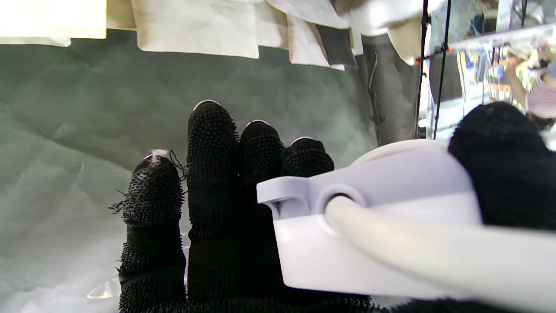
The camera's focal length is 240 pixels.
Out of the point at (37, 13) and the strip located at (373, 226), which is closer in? the strip located at (373, 226)
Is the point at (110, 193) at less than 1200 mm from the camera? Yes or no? yes
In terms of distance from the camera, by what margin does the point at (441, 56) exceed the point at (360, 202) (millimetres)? about 1785 mm
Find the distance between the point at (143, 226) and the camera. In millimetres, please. about 93 mm
